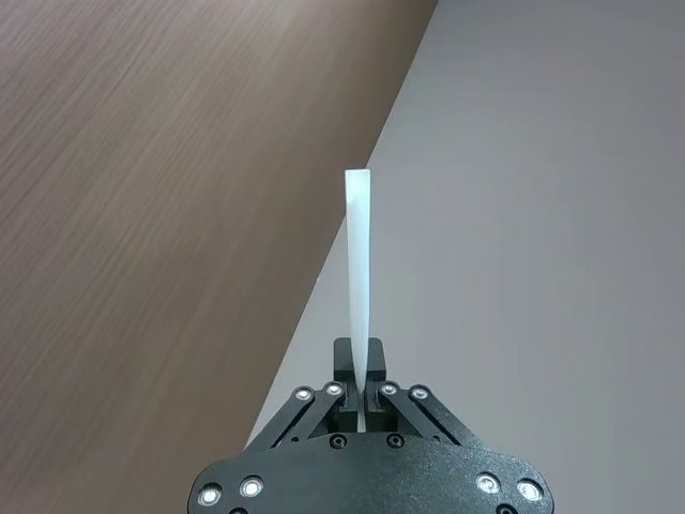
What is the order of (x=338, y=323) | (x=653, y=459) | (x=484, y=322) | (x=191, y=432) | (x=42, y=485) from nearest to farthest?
(x=42, y=485), (x=653, y=459), (x=191, y=432), (x=484, y=322), (x=338, y=323)

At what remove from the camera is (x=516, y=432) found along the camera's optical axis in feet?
1.96

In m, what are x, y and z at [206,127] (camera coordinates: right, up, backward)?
(-0.157, 0.153, -0.480)

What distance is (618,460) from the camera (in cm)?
51.3

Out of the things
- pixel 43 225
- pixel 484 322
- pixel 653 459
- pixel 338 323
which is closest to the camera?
pixel 43 225

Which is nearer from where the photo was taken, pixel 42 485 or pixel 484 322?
pixel 42 485

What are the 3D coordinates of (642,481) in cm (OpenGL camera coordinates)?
(35.5, -26.0, -49.5)

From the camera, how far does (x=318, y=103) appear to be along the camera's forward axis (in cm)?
71.2

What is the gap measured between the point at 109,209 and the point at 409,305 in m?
0.50

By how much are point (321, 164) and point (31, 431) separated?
1.901 ft

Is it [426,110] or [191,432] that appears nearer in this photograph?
[191,432]

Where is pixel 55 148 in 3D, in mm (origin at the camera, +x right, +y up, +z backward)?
(-225, 89, -327)

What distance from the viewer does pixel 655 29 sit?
64.4cm

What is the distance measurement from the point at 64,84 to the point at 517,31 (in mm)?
762

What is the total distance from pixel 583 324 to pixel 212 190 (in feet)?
1.73

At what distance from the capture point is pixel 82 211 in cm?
36.0

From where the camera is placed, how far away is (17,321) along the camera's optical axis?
329mm

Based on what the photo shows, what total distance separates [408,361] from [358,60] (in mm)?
556

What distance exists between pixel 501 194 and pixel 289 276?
39.7cm

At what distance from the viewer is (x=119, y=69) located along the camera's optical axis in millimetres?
365

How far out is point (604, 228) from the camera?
0.60 metres

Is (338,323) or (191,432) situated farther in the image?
(338,323)

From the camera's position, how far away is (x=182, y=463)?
23.31 inches
